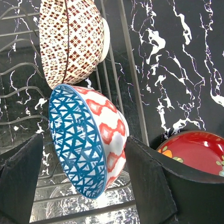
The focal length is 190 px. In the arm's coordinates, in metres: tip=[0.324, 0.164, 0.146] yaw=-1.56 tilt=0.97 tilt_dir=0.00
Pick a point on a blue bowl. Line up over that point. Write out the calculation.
Blue bowl: pixel (82, 143)
Spot straight below the gripper: (83, 138)
Offset right in the image ≈ 0.000 m
Offset up in the image ≈ -0.006 m
Image right, in the arm's axes = (cos(yaw), sin(yaw)) = (cos(-1.56), sin(-1.56)) = (0.011, -1.000)
Image up, in the arm's axes = (-sin(yaw), cos(yaw)) = (1.000, 0.011)
Move = offset right * image right + offset up * image up = 0.000 * (0.011, -1.000) + (-0.006) * (1.000, 0.011) = (-0.006, 0.000) m
New position = tip + move = (0.324, 0.164) + (-0.006, 0.000) = (0.318, 0.164) m
Distance to move = sqrt((-0.006)^2 + 0.000^2) = 0.006 m
Lined up to begin with (within 0.02 m)? 0.006 < 0.02, so yes
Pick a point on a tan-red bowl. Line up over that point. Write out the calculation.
Tan-red bowl: pixel (71, 40)
Spot straight below the gripper: (83, 138)
Offset right in the image ≈ -0.009 m
Offset up in the image ≈ 0.085 m
Image right, in the arm's axes = (cos(yaw), sin(yaw)) = (cos(-1.56), sin(-1.56)) = (0.011, -1.000)
Image up, in the arm's axes = (-sin(yaw), cos(yaw)) = (1.000, 0.011)
Move = offset right * image right + offset up * image up = -0.009 * (0.011, -1.000) + 0.085 * (1.000, 0.011) = (0.085, 0.010) m
New position = tip + move = (0.324, 0.164) + (0.085, 0.010) = (0.409, 0.174) m
Distance to move = sqrt(0.085^2 + 0.010^2) = 0.086 m
Lined up to begin with (within 0.02 m)? 0.086 >= 0.02, so no
